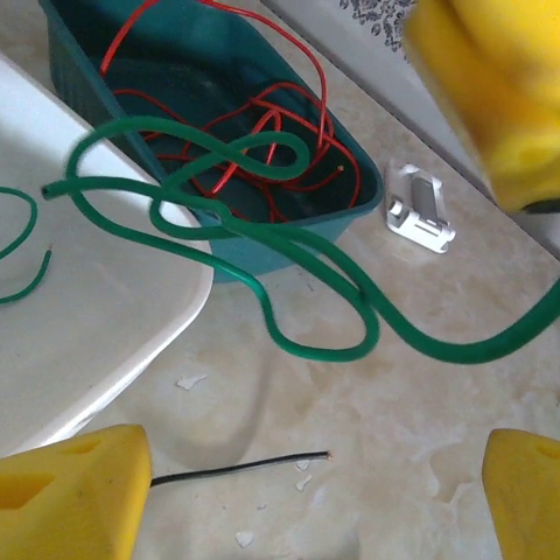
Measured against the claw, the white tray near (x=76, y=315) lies left.
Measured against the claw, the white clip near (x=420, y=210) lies right.
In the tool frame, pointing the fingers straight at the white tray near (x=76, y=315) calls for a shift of 11.8 centimetres to the left and 4.1 centimetres down.
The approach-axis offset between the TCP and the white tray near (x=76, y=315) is 12.5 centimetres.
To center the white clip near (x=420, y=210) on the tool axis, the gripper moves 9.1 centimetres to the right and 4.7 centimetres down.
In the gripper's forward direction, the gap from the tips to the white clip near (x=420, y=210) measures 32.0 centimetres.
